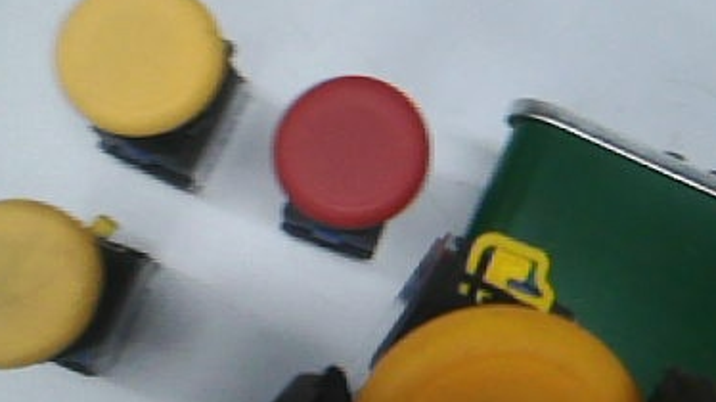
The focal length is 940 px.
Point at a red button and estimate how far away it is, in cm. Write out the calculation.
Pixel: (351, 146)
Endpoints: (274, 153), (427, 153)
Apparent size = 427 - 274 = 153 px
Real size: about 3.7 cm
Depth = focal length * real size / apparent size = 940 * 3.7 / 153 = 22.7 cm
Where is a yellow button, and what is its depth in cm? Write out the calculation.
Pixel: (10, 293)
Endpoints: (12, 200), (12, 366)
Apparent size = 366 - 200 = 166 px
Real size: about 3.8 cm
Depth = focal length * real size / apparent size = 940 * 3.8 / 166 = 21.5 cm
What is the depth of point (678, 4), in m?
0.333
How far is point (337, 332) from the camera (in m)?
0.297
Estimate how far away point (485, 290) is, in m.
0.186
